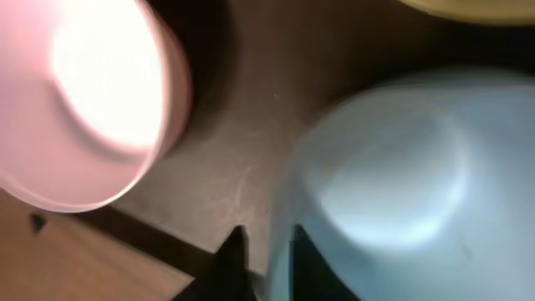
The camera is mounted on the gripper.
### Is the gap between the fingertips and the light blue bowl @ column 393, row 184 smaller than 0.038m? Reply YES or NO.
NO

